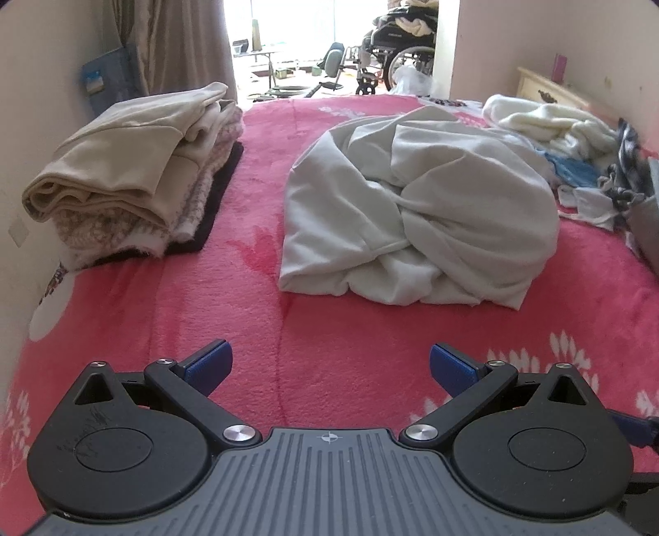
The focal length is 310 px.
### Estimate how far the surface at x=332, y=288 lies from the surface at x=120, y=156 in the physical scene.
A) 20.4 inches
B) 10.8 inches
B) 10.8 inches

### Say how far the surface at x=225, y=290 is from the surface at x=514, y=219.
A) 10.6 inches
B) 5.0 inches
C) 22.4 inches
A) 10.6 inches

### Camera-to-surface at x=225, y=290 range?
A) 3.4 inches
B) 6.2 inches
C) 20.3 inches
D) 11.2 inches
D) 11.2 inches

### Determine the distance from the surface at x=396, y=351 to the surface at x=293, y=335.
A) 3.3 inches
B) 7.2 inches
A) 3.3 inches

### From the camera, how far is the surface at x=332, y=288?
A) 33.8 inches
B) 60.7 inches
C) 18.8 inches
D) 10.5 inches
D) 10.5 inches

